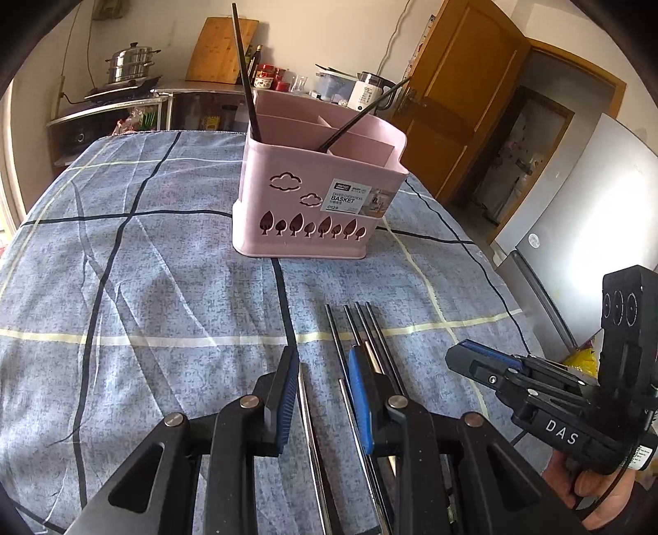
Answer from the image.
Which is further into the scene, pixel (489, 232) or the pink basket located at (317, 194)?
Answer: pixel (489, 232)
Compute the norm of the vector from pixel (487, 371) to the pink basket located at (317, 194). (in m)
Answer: roughly 0.186 meters
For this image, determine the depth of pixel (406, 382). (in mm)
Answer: roughly 194 millimeters
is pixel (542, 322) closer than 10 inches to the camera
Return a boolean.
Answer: false
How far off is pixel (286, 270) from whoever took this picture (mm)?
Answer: roughly 231 millimeters
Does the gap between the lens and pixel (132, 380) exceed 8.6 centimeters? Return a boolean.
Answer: true
